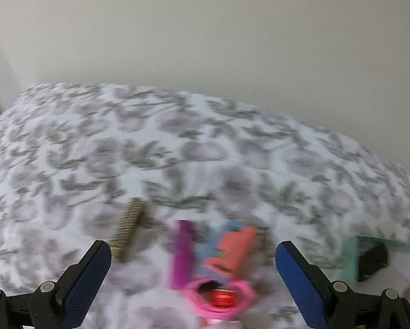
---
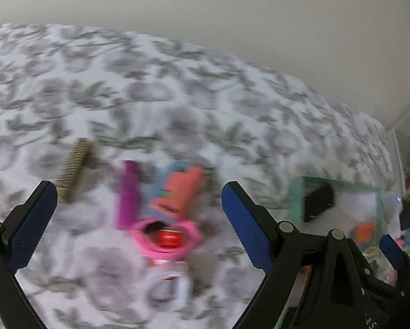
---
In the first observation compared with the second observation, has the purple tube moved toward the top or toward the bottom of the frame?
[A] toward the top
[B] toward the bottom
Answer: B
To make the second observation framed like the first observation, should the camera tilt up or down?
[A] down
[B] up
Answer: B
